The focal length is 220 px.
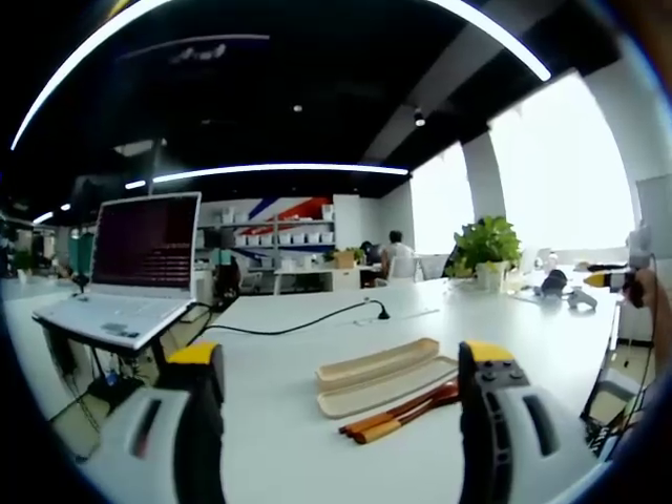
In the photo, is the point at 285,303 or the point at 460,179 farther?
the point at 460,179

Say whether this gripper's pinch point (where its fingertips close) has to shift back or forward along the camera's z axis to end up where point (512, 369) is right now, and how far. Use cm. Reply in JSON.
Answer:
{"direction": "back", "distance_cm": 6.2}

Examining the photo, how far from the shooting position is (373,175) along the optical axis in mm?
4975

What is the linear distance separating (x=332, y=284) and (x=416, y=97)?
8.811 feet

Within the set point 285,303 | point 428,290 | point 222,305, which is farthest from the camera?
point 222,305

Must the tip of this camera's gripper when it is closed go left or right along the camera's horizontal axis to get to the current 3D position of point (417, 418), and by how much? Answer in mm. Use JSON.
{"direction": "right", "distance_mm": 93}

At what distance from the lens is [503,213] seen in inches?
86.52

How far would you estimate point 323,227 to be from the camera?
516.7 cm

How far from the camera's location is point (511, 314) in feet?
1.613

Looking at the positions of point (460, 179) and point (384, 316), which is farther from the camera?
point (460, 179)

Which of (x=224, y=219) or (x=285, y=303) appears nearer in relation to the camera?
(x=285, y=303)

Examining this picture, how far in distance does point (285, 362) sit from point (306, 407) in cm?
15.2

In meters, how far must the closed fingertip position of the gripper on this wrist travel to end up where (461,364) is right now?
0.074

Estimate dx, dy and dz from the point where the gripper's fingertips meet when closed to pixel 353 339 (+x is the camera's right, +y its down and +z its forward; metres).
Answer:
(0.029, 0.167, 0.372)

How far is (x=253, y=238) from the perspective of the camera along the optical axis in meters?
4.780

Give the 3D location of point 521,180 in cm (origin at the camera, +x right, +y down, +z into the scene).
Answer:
(215.2, -82.8, 188.8)

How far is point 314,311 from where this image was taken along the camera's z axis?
0.782 m

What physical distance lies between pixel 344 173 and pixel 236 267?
10.531ft

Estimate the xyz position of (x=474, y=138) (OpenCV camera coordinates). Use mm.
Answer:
(1898, -1598, 2453)

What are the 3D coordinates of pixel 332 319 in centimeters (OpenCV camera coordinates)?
(-3.1, 22.2, 66.6)

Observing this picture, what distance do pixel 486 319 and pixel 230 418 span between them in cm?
63.5

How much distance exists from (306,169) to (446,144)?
2.966m

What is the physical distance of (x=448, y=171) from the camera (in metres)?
3.238

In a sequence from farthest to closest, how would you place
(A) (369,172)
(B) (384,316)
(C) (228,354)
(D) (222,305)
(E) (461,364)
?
1. (A) (369,172)
2. (D) (222,305)
3. (B) (384,316)
4. (C) (228,354)
5. (E) (461,364)

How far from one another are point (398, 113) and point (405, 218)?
2619mm

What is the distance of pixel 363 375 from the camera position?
0.955ft

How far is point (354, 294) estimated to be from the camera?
1083 millimetres
